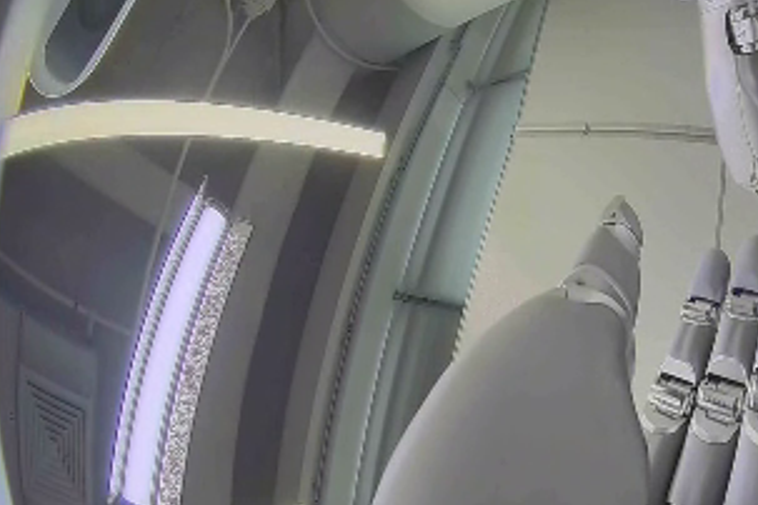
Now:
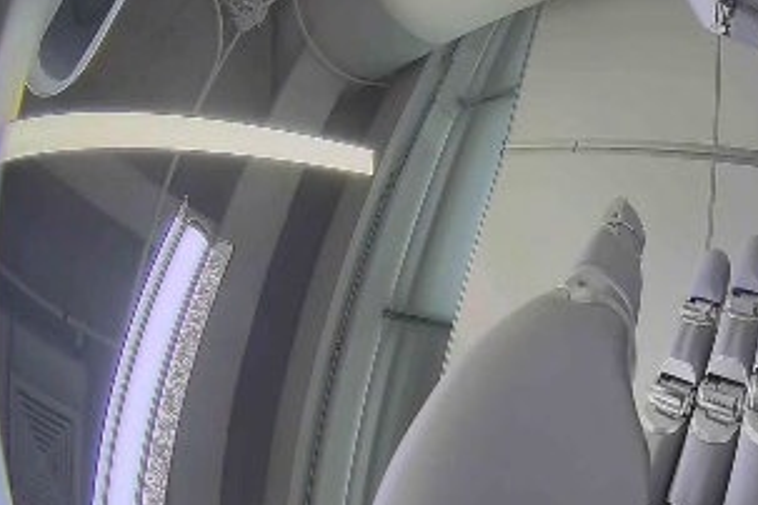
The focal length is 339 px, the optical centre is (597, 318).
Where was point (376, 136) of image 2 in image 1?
[386, 119]
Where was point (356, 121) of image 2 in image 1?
[366, 104]
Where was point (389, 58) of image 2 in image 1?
[398, 43]
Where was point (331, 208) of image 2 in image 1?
[342, 191]
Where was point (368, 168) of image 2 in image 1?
[378, 151]
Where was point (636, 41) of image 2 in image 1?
[647, 25]
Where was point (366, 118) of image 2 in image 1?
[376, 102]
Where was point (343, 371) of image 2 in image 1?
[354, 353]
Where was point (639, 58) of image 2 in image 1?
[649, 42]
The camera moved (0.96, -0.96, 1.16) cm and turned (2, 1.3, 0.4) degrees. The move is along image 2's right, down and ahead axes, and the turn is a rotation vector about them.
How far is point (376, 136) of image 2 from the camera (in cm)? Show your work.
Match in image 1: (386, 119)
Lens distortion: too large to triangulate
Depth by eye ≈ 145.2 cm
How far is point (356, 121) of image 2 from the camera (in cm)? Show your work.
Match in image 1: (366, 104)
Lens distortion: too large to triangulate
Depth by eye ≈ 143.6 cm
